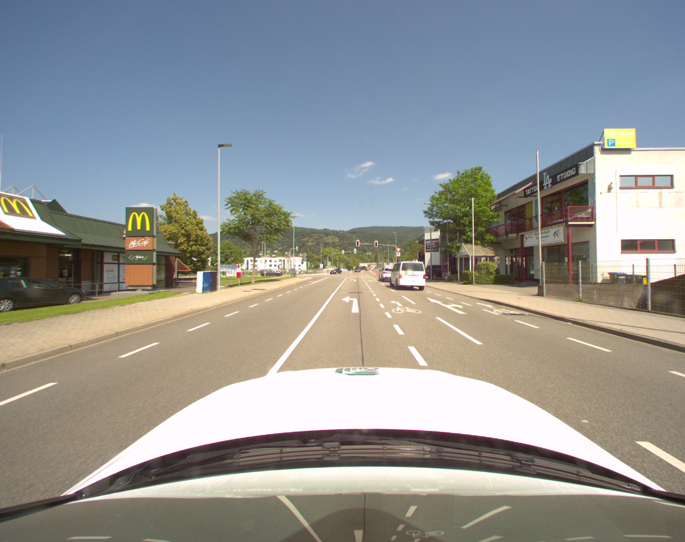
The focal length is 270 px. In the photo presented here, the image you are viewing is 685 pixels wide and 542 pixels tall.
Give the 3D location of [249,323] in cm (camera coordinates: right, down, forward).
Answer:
(-260, 144, 772)

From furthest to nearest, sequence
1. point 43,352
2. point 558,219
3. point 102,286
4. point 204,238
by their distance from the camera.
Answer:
point 204,238, point 102,286, point 558,219, point 43,352

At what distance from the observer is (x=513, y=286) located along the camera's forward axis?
61.2 feet

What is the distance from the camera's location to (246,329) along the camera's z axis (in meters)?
6.90

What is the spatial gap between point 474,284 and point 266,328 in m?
18.8

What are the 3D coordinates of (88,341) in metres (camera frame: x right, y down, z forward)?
(-5.40, 1.48, 5.98)

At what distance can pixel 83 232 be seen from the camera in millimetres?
18560

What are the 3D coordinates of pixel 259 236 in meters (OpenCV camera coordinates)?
(-7.64, -3.17, 25.19)

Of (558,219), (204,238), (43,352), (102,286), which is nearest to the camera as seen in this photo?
(43,352)

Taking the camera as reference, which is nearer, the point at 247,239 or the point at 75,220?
the point at 75,220

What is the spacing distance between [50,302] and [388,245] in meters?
39.0

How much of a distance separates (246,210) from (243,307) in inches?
622

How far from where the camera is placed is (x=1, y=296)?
11548 millimetres

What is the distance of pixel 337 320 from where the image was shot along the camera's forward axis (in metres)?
7.60

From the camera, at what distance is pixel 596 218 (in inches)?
628

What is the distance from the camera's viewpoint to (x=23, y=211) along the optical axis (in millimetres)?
13747

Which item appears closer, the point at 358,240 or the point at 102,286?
the point at 102,286

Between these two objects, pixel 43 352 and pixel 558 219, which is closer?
pixel 43 352

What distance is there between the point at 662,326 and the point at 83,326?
47.2ft

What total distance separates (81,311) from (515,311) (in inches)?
562

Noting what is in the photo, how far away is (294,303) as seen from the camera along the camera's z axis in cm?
1149

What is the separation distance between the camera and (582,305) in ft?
30.9

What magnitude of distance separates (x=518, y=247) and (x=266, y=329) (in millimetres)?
25335
